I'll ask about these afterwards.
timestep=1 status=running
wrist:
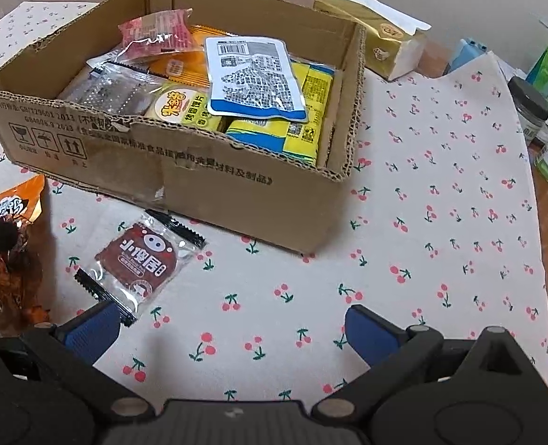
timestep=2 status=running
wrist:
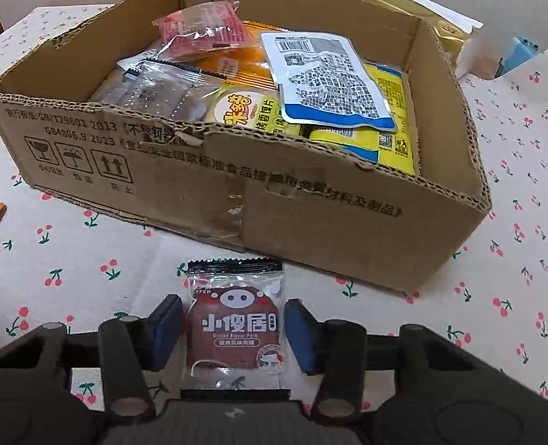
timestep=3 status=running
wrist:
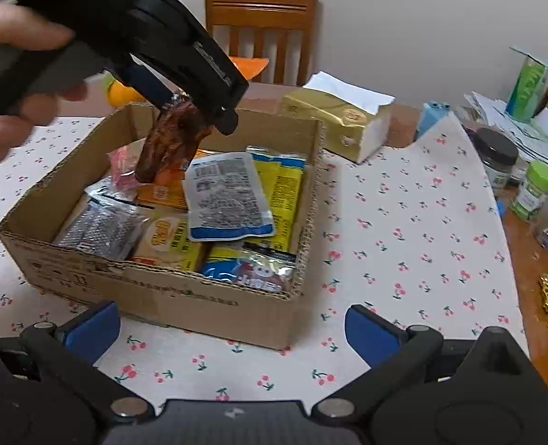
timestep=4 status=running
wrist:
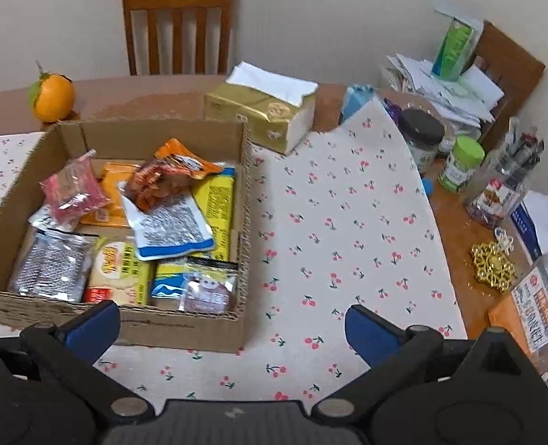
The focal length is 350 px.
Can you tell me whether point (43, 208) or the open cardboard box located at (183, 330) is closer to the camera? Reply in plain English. That would be the open cardboard box located at (183, 330).
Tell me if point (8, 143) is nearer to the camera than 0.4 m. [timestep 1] yes
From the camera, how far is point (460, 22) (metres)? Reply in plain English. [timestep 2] Somewhere near 0.334 m.
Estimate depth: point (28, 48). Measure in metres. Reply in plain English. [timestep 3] Looks like 0.098 m.
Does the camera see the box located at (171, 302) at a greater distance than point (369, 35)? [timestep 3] no
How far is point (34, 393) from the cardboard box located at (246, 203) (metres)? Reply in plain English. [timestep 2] Around 0.113 m, point to point.
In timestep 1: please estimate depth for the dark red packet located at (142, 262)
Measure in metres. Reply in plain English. It's about 0.200 m away.
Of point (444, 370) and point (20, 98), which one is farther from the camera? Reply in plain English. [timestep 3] It would be point (20, 98).
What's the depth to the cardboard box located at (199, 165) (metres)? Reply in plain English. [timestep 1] Its depth is about 0.180 m.
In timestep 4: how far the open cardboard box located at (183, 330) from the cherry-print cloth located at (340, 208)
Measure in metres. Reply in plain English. I get 0.254 m.
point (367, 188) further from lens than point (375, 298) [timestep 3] yes
